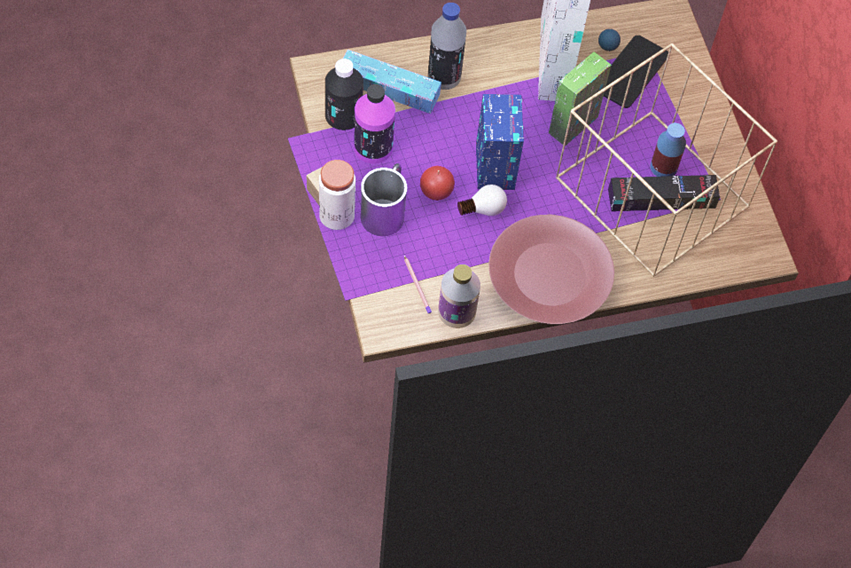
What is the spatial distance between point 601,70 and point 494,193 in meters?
0.283

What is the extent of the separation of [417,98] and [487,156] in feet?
0.709

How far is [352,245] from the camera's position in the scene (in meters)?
2.729

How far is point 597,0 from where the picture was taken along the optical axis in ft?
13.420

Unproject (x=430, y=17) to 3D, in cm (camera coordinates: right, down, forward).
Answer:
(1.2, -67.6, 403.4)

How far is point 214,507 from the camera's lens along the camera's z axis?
3357 mm

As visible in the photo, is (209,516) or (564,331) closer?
(209,516)

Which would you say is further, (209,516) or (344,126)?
(209,516)

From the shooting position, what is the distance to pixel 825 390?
2616 mm

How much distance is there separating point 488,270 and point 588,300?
17.7 centimetres

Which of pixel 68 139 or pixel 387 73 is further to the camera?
pixel 68 139

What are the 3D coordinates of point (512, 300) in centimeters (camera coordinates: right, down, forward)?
(14.7, 2.8, 267.3)

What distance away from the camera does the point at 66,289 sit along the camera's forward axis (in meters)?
3.594

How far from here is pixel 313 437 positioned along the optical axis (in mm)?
3448

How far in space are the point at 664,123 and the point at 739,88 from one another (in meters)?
0.325

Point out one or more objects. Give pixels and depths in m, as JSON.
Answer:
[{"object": "phone", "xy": [628, 61], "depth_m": 2.945}, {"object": "bottle", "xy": [447, 48], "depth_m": 2.798}]

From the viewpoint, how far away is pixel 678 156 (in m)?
2.775

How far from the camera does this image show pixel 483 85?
291.3 centimetres
